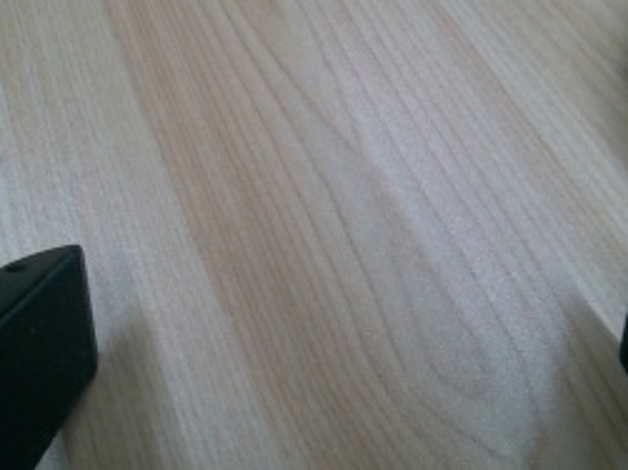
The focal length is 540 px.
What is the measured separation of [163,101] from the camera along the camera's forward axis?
0.390 feet

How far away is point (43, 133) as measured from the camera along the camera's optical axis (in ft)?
0.375

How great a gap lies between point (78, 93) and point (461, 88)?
86 mm

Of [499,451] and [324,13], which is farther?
[324,13]

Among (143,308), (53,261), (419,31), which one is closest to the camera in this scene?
(53,261)

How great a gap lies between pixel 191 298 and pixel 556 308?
0.067 metres

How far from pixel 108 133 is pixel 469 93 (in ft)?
0.260

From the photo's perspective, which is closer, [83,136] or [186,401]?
[186,401]

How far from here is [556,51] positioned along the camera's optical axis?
12.7 centimetres

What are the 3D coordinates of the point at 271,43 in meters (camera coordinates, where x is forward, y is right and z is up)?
(0.126, -0.010, 0.045)

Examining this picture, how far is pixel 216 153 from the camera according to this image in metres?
0.113

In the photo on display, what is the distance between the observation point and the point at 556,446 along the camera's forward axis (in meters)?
0.090

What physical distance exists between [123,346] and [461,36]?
10.1cm

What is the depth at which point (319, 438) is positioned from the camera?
90 mm

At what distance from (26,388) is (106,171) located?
0.178 ft

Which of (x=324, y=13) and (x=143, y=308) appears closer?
(x=143, y=308)

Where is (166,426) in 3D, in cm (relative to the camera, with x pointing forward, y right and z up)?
(9.0, -2.4, -3.2)

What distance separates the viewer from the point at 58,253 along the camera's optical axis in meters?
0.079

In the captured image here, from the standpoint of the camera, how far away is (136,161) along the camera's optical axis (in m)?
0.112

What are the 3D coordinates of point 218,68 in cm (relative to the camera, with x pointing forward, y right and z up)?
(12.3, -2.2, 3.8)

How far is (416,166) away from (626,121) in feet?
0.160

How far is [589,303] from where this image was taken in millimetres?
101

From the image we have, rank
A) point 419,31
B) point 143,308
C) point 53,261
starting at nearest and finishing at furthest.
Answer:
point 53,261
point 143,308
point 419,31
